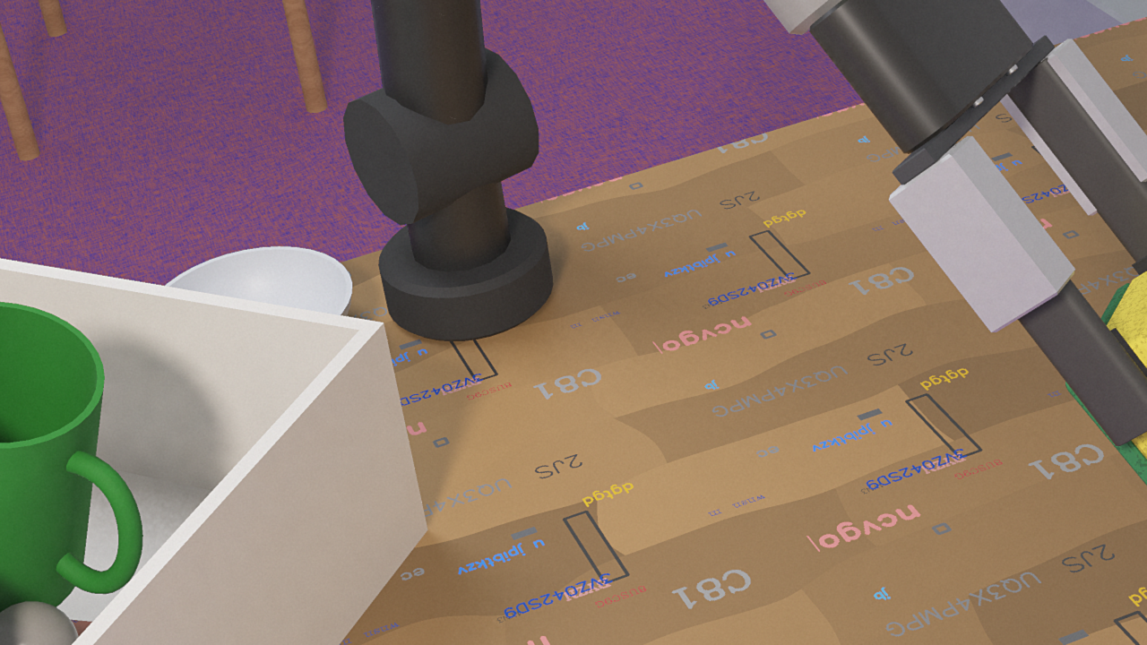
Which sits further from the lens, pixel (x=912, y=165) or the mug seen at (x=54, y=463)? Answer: The mug seen at (x=54, y=463)
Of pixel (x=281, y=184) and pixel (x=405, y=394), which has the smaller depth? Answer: Pixel (x=405, y=394)
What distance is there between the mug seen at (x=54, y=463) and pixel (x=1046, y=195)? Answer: Approx. 0.598 meters
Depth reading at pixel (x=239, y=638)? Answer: Approx. 0.861 meters
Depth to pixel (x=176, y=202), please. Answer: Approx. 2.563 meters
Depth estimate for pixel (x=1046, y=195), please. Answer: Approx. 1.175 meters
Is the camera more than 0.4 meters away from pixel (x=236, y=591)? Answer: Yes
